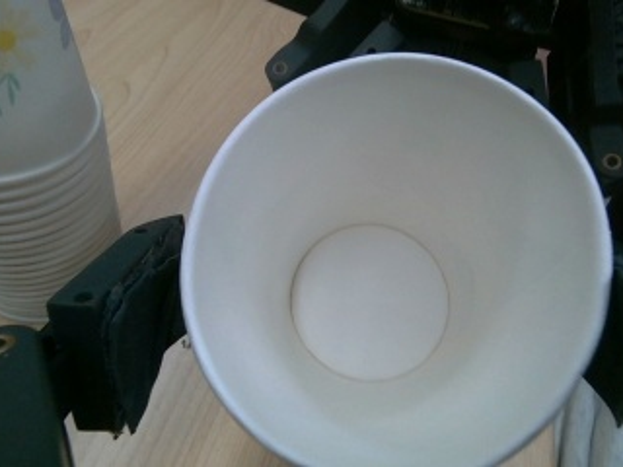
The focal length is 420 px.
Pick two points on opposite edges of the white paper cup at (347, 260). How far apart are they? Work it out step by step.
Physical span ≈ 7.1 cm
Endpoints: (182, 260), (610, 260)
Apparent span = 610 - 182 = 428 px
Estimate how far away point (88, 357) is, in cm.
6.4
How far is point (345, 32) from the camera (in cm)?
14.3
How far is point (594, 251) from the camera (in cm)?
6.9
